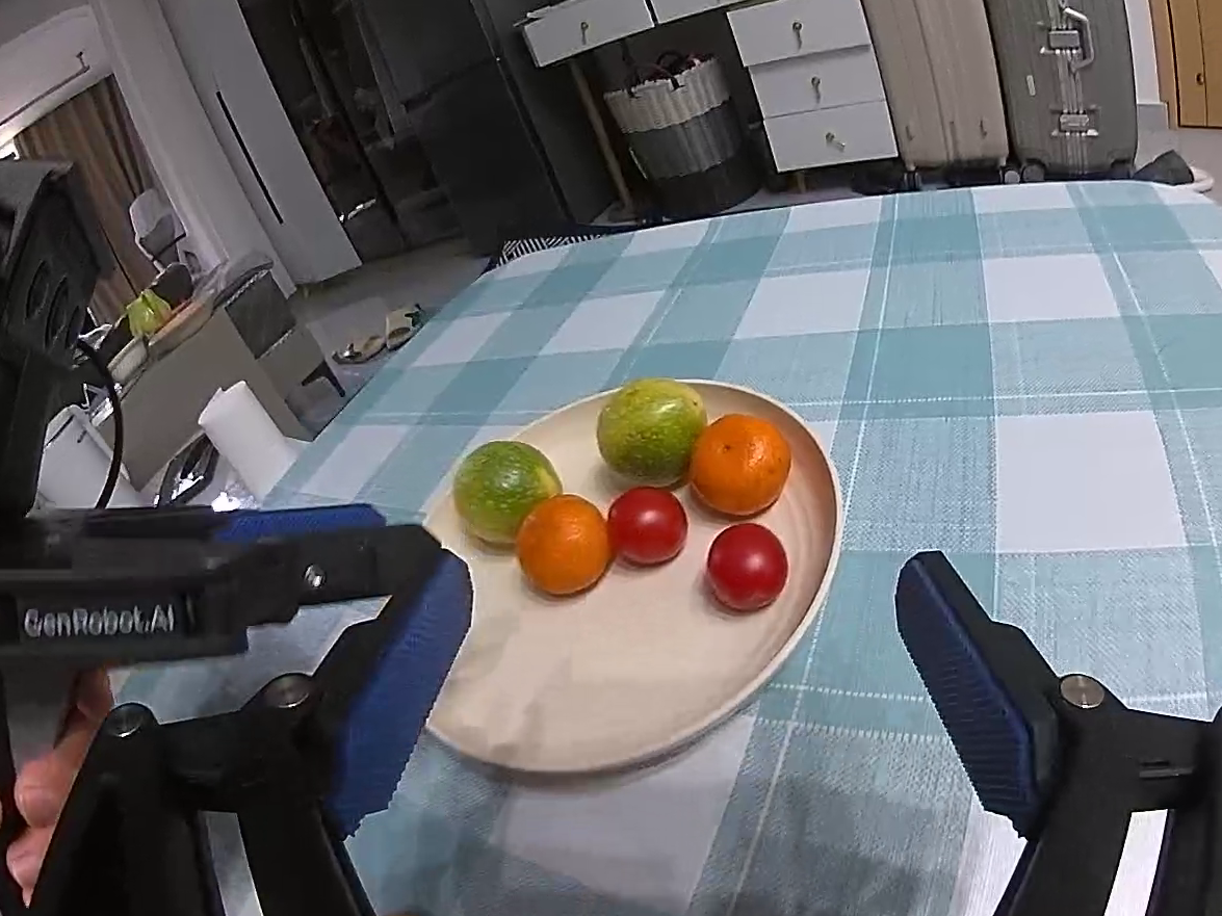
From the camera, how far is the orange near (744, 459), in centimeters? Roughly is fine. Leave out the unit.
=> 25
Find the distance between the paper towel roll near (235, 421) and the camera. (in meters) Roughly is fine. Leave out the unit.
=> 0.55
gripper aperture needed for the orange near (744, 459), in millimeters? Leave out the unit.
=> 39
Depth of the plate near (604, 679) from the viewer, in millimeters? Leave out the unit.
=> 220
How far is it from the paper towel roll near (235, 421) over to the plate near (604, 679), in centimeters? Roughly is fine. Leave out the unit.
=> 56
